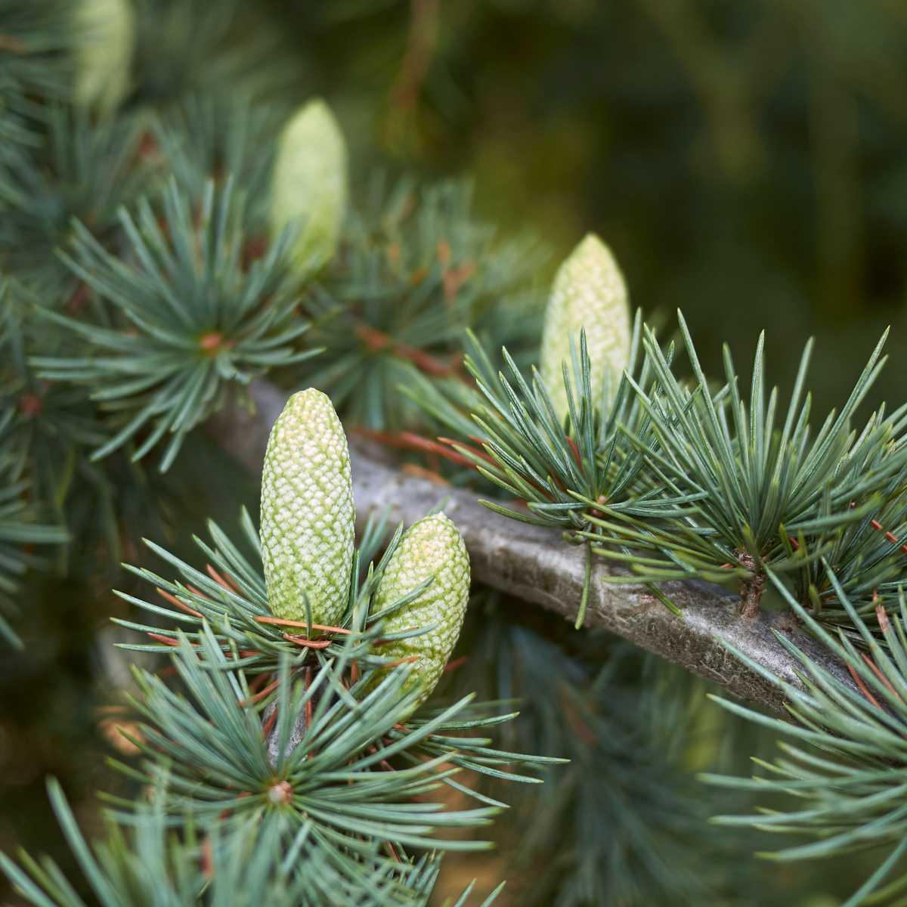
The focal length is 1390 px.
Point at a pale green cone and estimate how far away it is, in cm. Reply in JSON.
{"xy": [307, 511], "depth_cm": 25.8}
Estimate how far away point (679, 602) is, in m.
0.268
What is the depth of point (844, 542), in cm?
26.8
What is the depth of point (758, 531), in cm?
26.0
